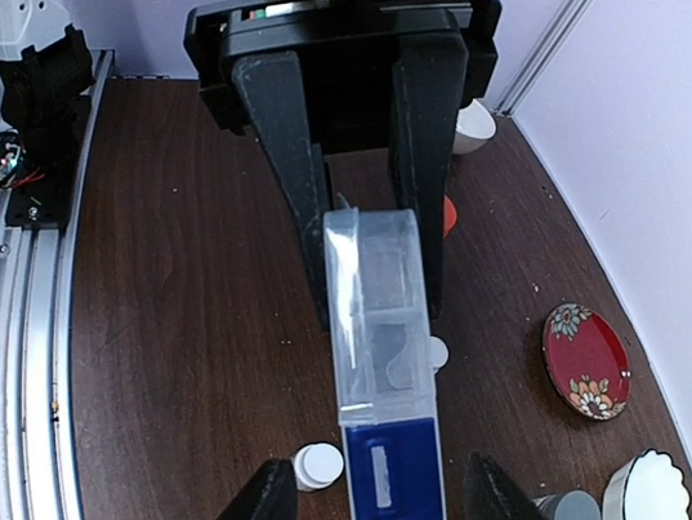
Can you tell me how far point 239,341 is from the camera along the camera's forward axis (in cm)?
37.3

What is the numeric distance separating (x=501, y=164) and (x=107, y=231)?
0.573m

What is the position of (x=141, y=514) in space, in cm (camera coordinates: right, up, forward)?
(-15.6, -19.1, 26.7)

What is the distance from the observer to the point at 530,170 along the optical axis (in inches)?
26.99

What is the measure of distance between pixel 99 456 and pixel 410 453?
30.2 centimetres

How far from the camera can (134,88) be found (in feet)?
1.642

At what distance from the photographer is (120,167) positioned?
429mm

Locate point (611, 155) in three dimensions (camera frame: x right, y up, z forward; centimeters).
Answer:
(43.1, 16.8, 60.7)

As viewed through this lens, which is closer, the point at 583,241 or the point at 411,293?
the point at 411,293

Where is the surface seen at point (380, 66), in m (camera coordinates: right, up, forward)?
(0.010, 0.058, 0.122)

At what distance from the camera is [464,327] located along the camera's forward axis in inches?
18.10

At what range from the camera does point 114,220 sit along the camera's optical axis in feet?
1.290

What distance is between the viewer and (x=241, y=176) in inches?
18.73

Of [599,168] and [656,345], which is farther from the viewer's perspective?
[599,168]

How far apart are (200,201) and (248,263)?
0.089m

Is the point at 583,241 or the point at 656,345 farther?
the point at 583,241

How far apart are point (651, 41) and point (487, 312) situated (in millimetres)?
508

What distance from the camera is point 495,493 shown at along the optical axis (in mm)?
73

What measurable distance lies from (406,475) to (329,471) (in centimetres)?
21.8

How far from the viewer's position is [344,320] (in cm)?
9.7

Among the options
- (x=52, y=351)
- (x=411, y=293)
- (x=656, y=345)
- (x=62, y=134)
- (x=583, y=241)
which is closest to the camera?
(x=411, y=293)

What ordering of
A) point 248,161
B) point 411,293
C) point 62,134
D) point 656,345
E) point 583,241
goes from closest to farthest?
1. point 411,293
2. point 62,134
3. point 248,161
4. point 656,345
5. point 583,241

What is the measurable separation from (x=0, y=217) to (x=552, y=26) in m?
0.879
